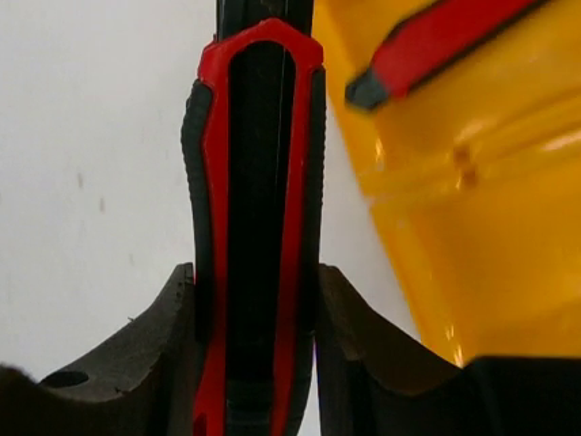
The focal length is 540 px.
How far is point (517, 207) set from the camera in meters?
0.285

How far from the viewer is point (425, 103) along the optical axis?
0.294 m

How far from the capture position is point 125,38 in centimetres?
36.3

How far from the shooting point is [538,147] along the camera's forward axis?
0.262 m

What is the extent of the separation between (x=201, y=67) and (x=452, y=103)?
0.691ft

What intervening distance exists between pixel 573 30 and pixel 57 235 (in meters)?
0.364

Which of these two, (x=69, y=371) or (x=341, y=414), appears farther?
(x=341, y=414)

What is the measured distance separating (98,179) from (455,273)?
0.831 ft

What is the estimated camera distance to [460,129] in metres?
0.291

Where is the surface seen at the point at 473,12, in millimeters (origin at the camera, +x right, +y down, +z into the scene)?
(84, -94, 245)

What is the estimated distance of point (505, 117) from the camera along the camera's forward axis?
0.282 meters

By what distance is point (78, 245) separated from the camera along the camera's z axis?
15.63 inches

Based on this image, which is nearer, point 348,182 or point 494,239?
point 494,239

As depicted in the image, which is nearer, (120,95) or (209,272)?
(209,272)

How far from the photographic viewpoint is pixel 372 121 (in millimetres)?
266

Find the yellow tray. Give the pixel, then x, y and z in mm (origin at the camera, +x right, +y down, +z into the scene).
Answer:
(530, 247), at (125, 15, 285)

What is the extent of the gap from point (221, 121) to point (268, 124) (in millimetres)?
10

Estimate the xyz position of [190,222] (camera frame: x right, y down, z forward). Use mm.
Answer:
(-68, 3, 360)

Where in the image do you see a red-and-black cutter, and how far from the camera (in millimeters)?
(255,179), 120 millimeters
